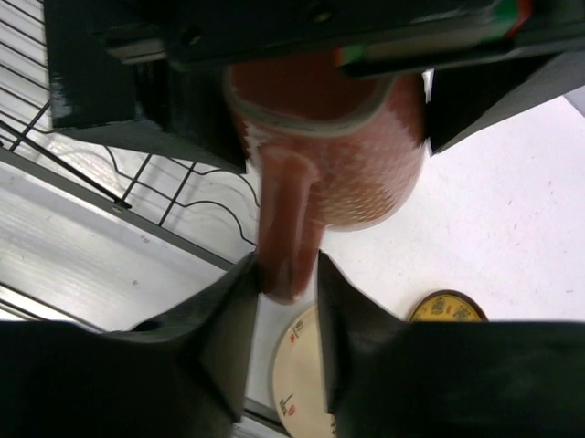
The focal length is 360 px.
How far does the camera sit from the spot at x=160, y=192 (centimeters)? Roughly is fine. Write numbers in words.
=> Thirty-five centimetres
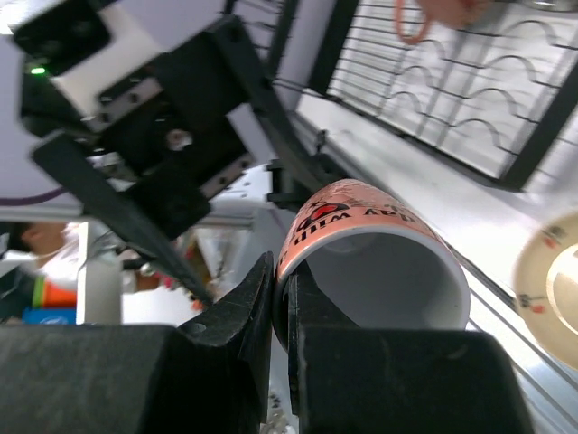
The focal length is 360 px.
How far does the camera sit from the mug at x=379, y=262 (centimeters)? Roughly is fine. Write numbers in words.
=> Eighteen centimetres
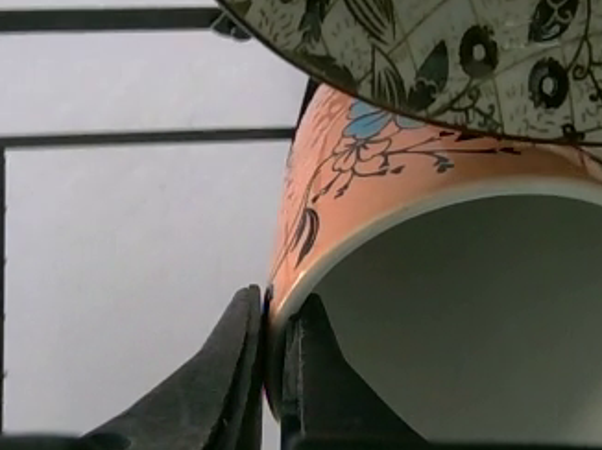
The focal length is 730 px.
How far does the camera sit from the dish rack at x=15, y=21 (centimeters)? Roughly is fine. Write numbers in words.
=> Twenty-three centimetres
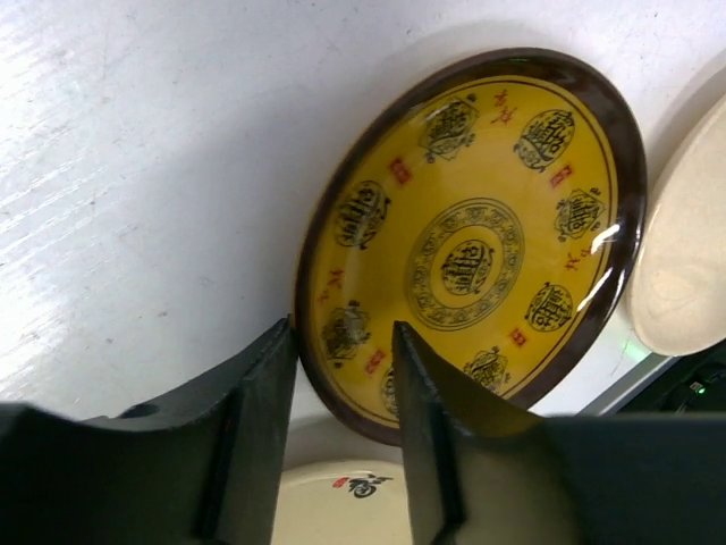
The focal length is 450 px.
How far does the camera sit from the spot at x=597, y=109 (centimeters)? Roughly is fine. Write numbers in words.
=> Fifteen centimetres
